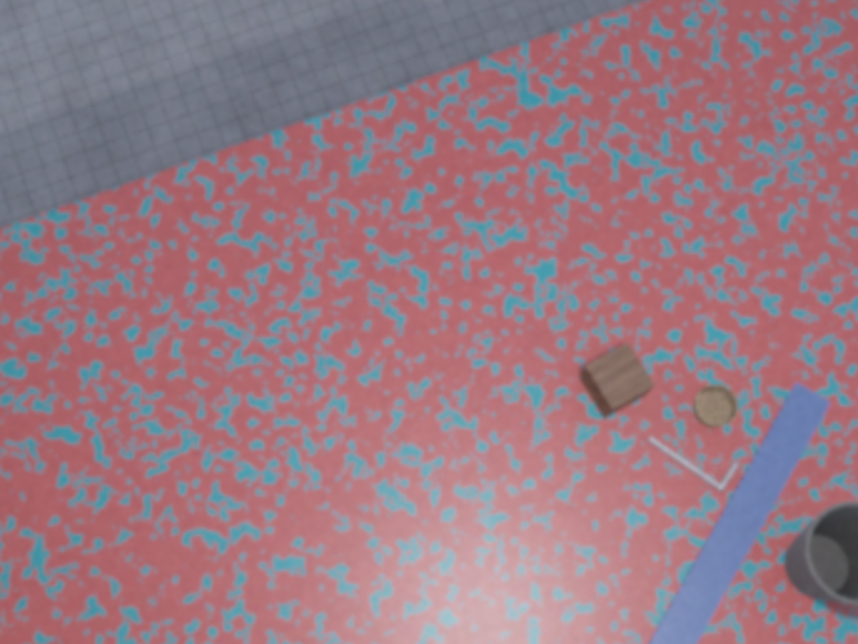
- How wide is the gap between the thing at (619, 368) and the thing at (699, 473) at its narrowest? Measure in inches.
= 1
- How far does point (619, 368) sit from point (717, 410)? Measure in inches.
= 4
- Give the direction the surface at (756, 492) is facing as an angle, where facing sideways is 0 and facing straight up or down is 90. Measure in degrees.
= 89
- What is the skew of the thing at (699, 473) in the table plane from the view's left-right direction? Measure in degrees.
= 35
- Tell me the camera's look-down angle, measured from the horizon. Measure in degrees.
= 75
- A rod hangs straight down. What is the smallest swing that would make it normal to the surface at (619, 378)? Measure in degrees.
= 0
